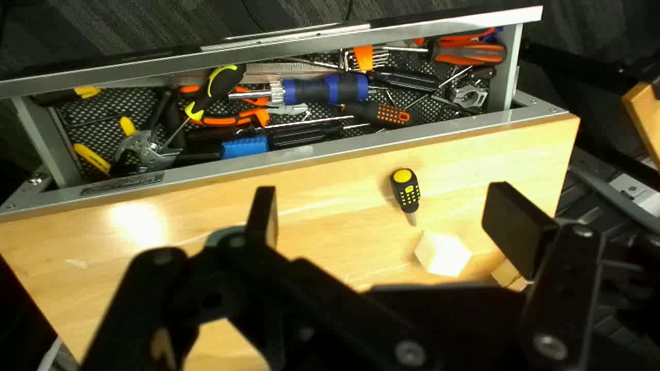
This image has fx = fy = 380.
Looking through the camera, the spot at pixel (389, 291) is about ninety-six millimetres away.
Looking through the camera, the spot at pixel (209, 118) is about five hundred eighty millimetres away.
Looking through the camera, the spot at pixel (604, 341) is about eighty millimetres away.
Looking through the camera, the spot at pixel (342, 30) is about five hundred thirty-seven millimetres away.
